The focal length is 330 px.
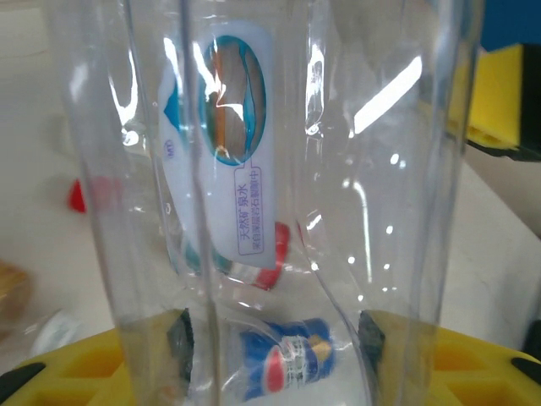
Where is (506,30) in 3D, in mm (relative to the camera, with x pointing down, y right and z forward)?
(-265, 364, 509)

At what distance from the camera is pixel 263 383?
0.814ft

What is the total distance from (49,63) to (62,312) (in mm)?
283

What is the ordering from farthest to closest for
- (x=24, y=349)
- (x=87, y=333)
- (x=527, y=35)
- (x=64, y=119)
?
(x=527, y=35) > (x=64, y=119) > (x=87, y=333) > (x=24, y=349)

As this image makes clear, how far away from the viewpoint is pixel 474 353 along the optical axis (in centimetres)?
6.6

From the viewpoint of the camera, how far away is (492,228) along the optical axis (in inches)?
21.02

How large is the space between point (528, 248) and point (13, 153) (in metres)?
0.722

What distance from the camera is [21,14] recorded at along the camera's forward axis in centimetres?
38.0

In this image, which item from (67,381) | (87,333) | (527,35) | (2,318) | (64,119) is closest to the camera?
(67,381)

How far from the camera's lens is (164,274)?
0.211 m

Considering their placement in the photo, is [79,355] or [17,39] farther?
[17,39]

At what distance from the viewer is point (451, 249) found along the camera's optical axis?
476 mm

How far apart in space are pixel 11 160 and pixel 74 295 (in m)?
0.142

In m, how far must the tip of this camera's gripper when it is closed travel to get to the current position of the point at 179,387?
0.029

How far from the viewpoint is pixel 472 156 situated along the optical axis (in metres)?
0.624

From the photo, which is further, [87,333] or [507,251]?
[507,251]

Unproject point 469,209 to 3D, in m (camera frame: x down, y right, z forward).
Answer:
(0.011, 0.322, 0.534)

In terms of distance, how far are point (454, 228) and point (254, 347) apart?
38.6cm

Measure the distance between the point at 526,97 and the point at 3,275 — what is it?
1.096 feet

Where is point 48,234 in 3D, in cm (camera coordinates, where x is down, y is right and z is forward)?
(2.8, -19.4, 28.7)

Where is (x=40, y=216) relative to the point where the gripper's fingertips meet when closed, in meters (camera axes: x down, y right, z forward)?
(-0.022, -0.205, 0.197)

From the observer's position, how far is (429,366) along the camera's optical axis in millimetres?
65

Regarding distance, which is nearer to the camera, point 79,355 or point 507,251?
point 79,355

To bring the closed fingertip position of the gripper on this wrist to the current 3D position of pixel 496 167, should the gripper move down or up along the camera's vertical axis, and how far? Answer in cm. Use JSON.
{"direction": "up", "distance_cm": 10.0}

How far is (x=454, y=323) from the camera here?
1.355 ft

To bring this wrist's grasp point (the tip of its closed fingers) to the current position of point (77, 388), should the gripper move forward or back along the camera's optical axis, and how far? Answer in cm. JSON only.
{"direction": "back", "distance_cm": 3.4}
